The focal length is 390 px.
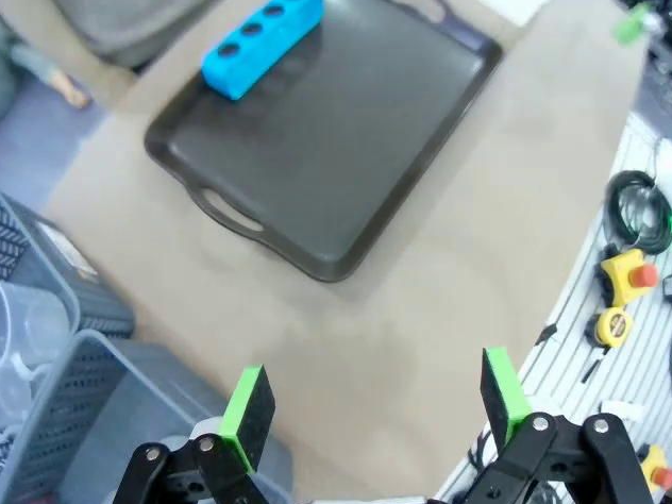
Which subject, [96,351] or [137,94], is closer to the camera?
[96,351]

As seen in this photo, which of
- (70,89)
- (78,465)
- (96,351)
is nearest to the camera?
(96,351)

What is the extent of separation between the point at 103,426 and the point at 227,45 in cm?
45.8

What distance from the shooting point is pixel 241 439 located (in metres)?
0.104

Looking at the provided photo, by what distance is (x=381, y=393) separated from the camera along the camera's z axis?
38.0 cm

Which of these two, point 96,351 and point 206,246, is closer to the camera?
point 96,351

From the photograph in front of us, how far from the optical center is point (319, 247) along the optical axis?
1.315ft

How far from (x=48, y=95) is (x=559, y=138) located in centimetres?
216.4

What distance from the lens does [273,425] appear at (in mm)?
372

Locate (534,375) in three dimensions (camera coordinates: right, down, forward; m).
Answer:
(0.303, 0.188, 0.516)

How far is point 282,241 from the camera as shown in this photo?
1.285 ft

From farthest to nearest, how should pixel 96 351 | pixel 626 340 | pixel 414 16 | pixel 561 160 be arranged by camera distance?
pixel 626 340 → pixel 414 16 → pixel 561 160 → pixel 96 351

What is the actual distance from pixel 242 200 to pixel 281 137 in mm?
84

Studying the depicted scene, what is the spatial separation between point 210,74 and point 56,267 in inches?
10.32

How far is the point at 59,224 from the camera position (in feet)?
1.329

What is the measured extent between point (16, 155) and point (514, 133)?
2098 mm

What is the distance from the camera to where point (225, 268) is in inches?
15.78

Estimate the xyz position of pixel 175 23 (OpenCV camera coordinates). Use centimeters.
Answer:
(-25.6, -36.5, 50.5)

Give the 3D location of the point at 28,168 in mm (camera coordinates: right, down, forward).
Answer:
(-1476, -408, 1400)

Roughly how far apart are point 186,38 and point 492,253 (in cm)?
48.9

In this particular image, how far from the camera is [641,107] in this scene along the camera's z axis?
1.456 metres

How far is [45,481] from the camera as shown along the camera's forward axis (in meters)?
0.297
